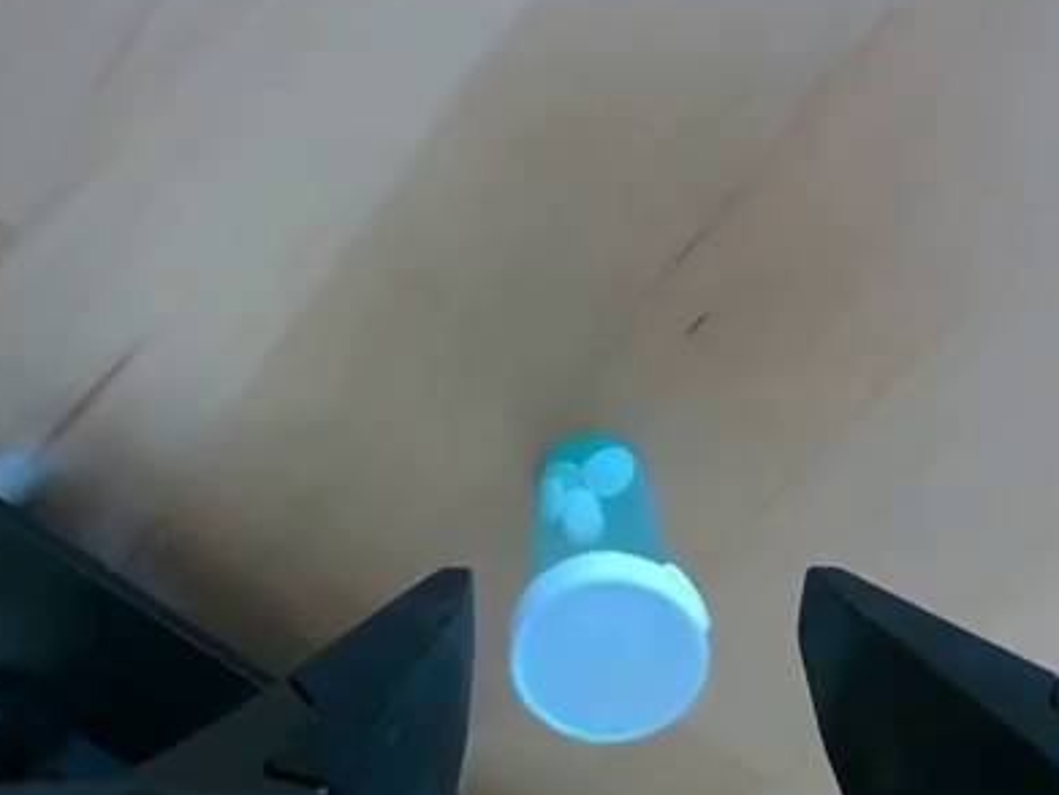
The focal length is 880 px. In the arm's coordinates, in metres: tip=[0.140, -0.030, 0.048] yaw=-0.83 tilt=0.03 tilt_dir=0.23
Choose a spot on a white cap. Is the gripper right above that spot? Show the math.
White cap: pixel (609, 652)
Spot straight below the gripper: (630, 592)
Error right in the image ≈ -0.003 m
Error up in the image ≈ -0.009 m
Image right, in the arm's axes = (cos(yaw), sin(yaw)) = (cos(-0.83), sin(-0.83)) = (0.675, -0.738)
Image up, in the arm's axes = (-sin(yaw), cos(yaw)) = (0.738, 0.675)
Move = error right · image right + error up · image up = -0.003 · (0.675, -0.738) + (-0.009) · (0.738, 0.675) = (-0.009, -0.004) m
New position = tip + move = (0.140, -0.030) + (-0.009, -0.004) = (0.131, -0.034) m
Distance to move = √((-0.009)² + (-0.004)²) = 0.010 m
Lined up (within 0.02 m)? 0.010 < 0.02, so yes
